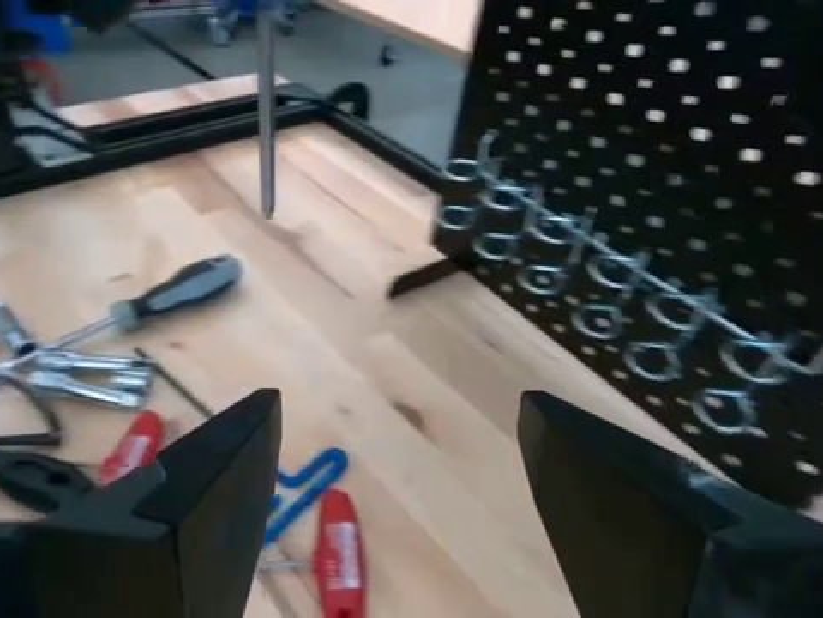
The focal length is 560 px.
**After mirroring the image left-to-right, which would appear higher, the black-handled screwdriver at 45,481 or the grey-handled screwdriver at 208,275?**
the grey-handled screwdriver

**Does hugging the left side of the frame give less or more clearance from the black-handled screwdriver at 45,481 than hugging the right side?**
less

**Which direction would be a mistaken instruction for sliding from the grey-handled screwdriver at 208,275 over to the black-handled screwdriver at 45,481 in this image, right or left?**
right

